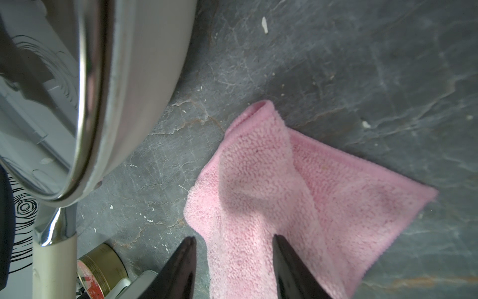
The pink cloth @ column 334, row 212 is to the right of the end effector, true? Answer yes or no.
Yes.

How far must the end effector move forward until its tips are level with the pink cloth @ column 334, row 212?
1.7 centimetres.

